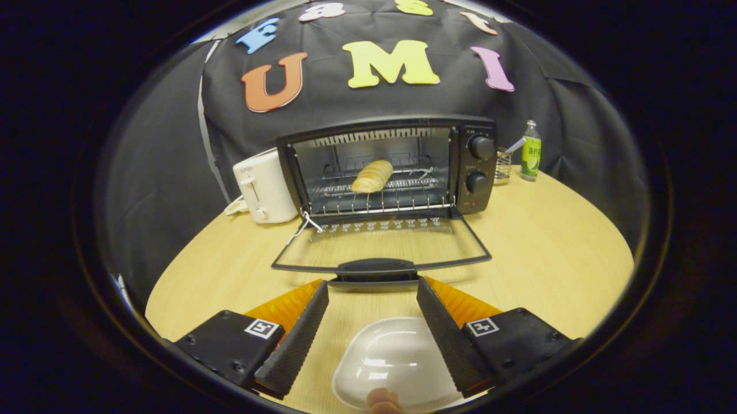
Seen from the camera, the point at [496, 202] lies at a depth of 34 cm.
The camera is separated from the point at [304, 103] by 54 cm.
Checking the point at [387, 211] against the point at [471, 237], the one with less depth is the point at [471, 237].
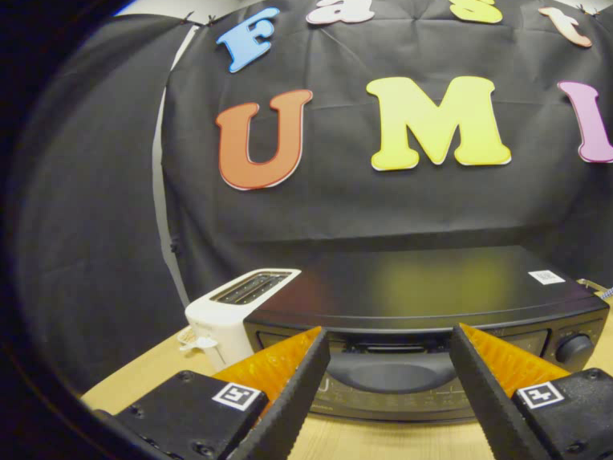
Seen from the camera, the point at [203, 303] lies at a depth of 35 cm.
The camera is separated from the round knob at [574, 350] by 10 cm.
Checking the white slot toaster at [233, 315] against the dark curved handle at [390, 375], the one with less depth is the dark curved handle.
